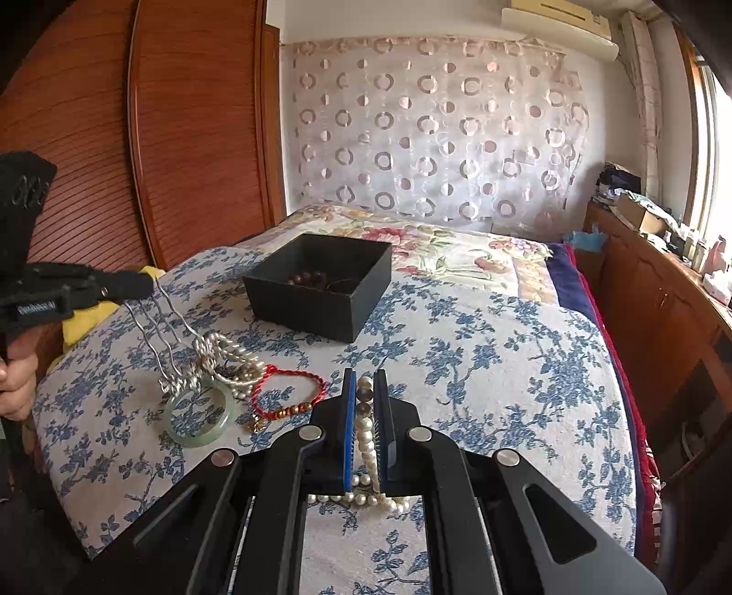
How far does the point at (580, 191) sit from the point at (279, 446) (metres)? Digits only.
2.330

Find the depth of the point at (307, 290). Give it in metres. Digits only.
0.254

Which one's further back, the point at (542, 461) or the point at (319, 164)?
point at (319, 164)

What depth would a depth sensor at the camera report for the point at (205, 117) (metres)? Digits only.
0.812

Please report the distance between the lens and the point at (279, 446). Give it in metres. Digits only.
0.071

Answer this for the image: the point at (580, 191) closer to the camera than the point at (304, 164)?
Yep.

